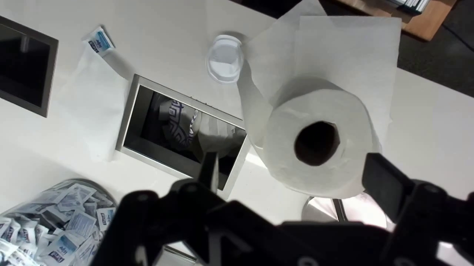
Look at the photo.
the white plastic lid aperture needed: 2.8 inches.
